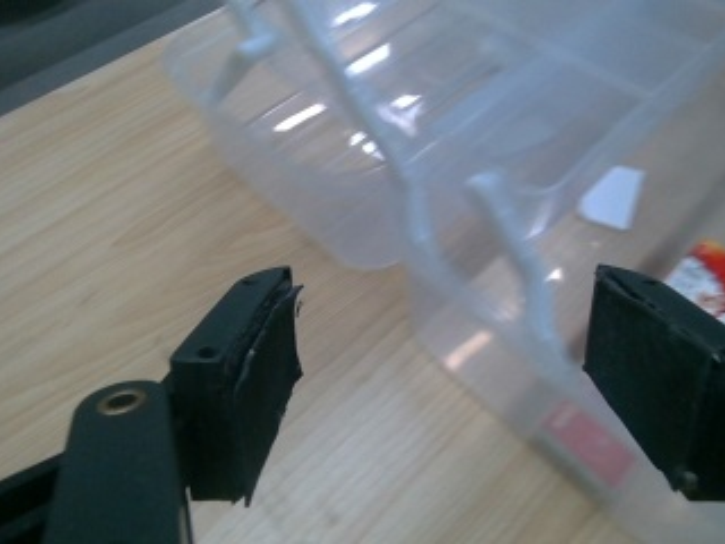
Query: Which has the larger depth value, the surface at (248, 141) or the red packet at (719, 282)? Reply in plain English.
Result: The surface at (248, 141) is the more distant one.
Query: How far away does the surface at (621, 347) sit from the point where this was shot? Reply in plain English.
Result: Depth: 8.6 centimetres.
Query: How far does the camera sit from the surface at (259, 357)? Reply in plain English.
Result: About 7.9 centimetres from the camera.
